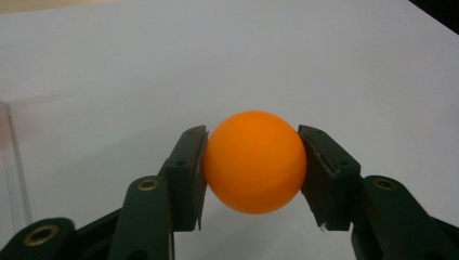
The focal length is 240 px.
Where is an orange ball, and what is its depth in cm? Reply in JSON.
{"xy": [253, 166], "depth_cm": 7.0}
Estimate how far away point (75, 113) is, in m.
0.18
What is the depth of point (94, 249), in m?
0.06
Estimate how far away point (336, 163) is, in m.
0.06
